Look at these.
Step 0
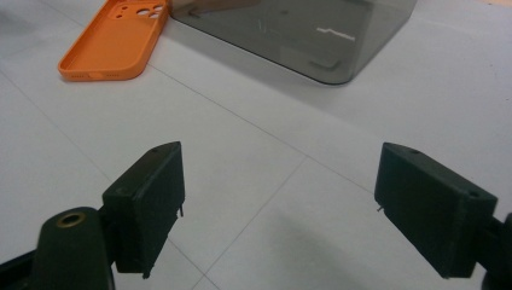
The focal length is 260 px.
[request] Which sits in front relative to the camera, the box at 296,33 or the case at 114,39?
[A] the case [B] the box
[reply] B
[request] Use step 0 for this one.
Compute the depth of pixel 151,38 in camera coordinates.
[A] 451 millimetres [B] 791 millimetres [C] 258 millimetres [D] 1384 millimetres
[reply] C
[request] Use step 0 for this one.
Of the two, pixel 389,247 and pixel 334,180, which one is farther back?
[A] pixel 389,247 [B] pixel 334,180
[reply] B
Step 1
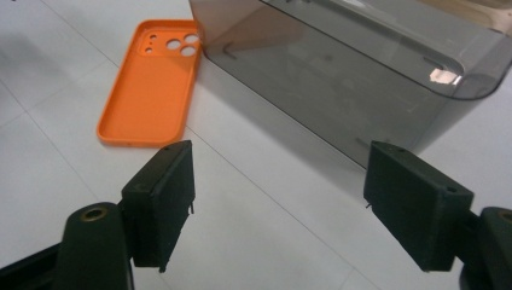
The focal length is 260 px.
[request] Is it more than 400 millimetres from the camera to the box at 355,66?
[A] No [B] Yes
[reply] A
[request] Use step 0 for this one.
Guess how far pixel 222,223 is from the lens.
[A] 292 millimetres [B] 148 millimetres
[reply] B
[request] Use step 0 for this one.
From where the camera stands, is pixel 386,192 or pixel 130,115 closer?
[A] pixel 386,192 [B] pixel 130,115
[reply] A
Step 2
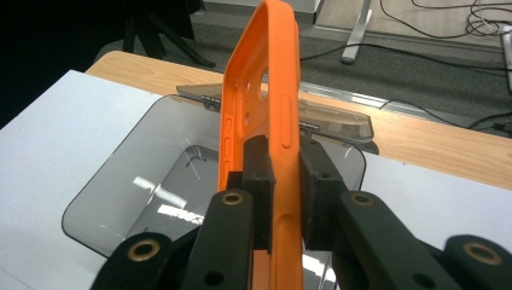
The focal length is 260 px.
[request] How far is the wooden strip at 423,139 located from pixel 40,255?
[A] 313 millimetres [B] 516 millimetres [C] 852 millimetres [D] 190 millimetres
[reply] B
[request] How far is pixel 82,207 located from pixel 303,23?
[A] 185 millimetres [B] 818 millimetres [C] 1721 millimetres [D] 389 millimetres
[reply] C
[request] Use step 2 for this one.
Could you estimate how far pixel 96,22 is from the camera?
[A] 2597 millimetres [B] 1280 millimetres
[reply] B
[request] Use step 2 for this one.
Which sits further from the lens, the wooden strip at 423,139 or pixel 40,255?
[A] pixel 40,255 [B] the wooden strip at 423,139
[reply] B
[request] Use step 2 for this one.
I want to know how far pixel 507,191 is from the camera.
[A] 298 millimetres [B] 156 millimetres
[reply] A
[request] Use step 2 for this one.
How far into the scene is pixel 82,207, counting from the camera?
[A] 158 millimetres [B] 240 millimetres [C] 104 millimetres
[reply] B
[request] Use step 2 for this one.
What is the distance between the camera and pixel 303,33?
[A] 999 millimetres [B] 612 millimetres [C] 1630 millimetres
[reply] C
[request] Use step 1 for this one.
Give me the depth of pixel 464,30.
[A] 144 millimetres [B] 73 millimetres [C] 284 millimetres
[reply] C
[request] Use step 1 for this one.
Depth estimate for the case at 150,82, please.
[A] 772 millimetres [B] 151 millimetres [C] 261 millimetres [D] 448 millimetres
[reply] C
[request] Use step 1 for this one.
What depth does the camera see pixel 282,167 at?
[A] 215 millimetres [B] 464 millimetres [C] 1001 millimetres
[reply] A
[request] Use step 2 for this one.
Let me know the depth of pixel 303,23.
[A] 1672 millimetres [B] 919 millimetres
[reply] A
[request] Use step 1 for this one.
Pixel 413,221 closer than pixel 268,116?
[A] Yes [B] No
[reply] A
